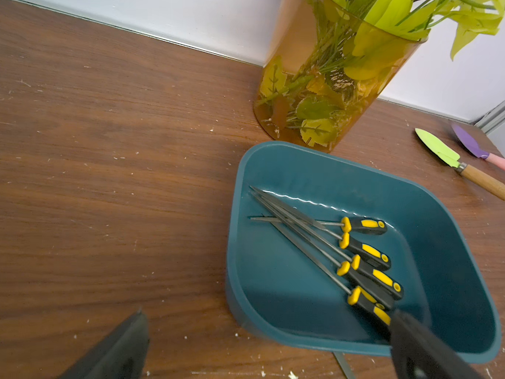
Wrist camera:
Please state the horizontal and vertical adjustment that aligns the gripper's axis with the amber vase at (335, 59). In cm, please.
right: 7.5 cm / up: 7.3 cm
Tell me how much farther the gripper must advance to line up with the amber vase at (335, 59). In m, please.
0.228 m
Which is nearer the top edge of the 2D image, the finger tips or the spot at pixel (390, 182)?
the spot at pixel (390, 182)
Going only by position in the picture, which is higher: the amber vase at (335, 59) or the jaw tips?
the amber vase at (335, 59)
